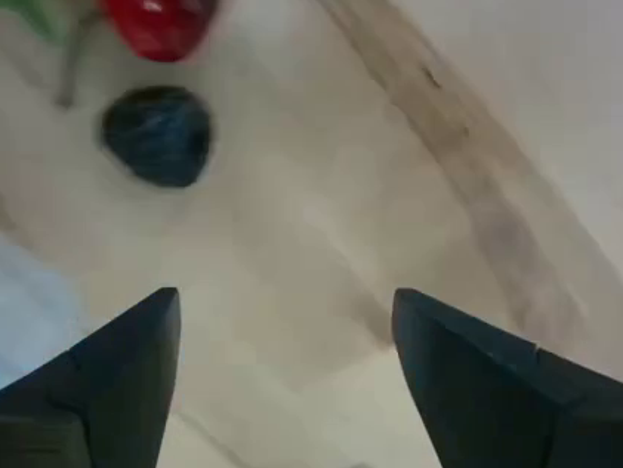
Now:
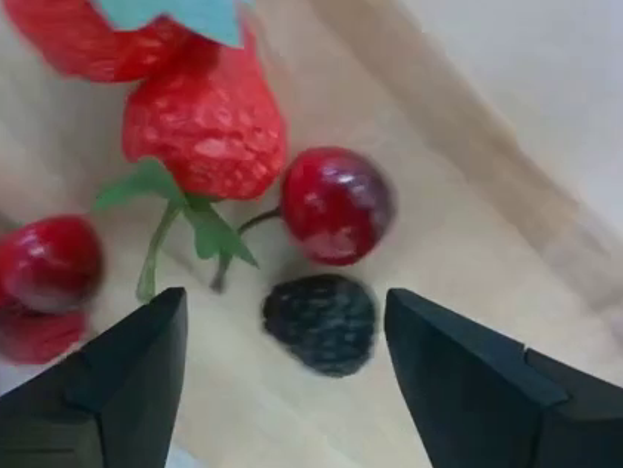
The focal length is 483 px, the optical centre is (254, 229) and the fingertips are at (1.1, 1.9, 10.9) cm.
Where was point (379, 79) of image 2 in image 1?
out of view
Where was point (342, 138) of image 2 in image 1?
out of view
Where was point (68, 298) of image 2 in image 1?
out of view
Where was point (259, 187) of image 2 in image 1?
out of view
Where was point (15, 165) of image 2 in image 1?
out of view
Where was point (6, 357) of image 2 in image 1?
out of view
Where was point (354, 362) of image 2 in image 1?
[190, 173]
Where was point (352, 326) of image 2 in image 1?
[187, 134]
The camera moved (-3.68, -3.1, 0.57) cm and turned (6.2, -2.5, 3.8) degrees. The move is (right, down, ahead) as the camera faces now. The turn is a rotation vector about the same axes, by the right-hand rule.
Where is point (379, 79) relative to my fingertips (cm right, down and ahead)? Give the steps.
Same point in image 1: out of view, so can't triangulate
Depth ≈ 10.0 cm
Right of the camera = (x - centre x) · depth / focal length = (379 - 254) · 10.0 / 483 = 2.6 cm
Down from the camera = (y - centre y) · depth / focal length = (79 - 229) · 10.0 / 483 = -3.1 cm
From the fingertips = (right, down, depth) - fingertips = (2.6, -3.1, 10.0) - (1.1, 1.9, 10.9) = (1.5, -5.0, -0.9) cm
Is that point where the fingertips would close? no
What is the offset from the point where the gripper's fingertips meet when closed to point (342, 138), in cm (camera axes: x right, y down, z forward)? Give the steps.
Same point in image 1: out of view, so can't triangulate
Depth ≈ 10.5 cm
Right of the camera = (x - centre x) · depth / focal length = (342 - 254) · 10.5 / 483 = 1.9 cm
Down from the camera = (y - centre y) · depth / focal length = (138 - 229) · 10.5 / 483 = -2.0 cm
From the fingertips = (right, down, depth) - fingertips = (1.9, -2.0, 10.5) - (1.1, 1.9, 10.9) = (0.8, -3.9, -0.4) cm
Is that point where the fingertips would close? no
